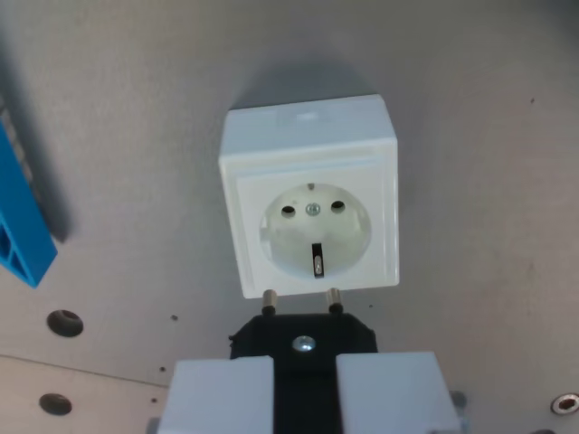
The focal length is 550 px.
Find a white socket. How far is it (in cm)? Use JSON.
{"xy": [310, 167], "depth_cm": 18.5}
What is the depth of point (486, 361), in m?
0.293
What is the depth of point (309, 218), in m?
0.212
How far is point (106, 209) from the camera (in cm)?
24.7
